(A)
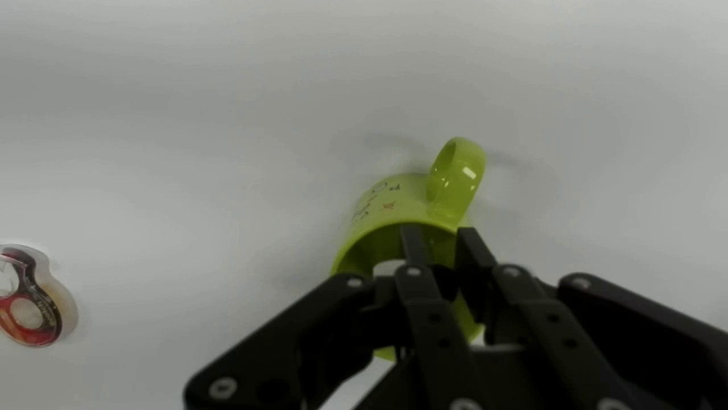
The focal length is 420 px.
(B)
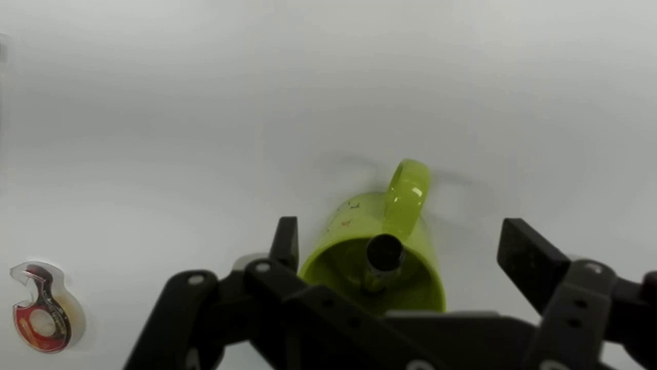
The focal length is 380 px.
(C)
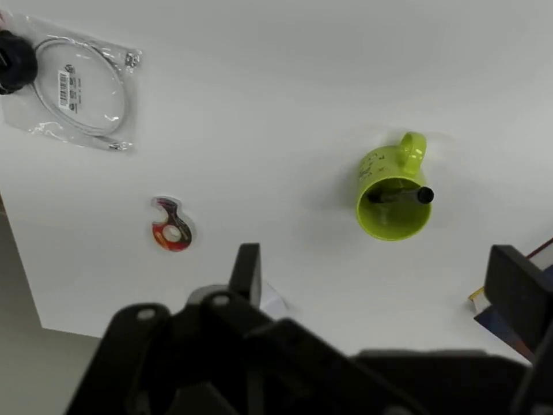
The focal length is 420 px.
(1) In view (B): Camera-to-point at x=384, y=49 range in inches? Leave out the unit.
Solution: 10.6
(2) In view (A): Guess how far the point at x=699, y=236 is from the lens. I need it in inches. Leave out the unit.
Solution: 11.3
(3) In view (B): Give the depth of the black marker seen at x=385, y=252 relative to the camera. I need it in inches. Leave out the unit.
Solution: 8.0
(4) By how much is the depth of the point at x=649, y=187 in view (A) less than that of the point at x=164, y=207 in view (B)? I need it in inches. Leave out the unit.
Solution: 2.0
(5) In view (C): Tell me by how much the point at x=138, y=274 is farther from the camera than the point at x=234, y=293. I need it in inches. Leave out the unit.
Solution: 24.0
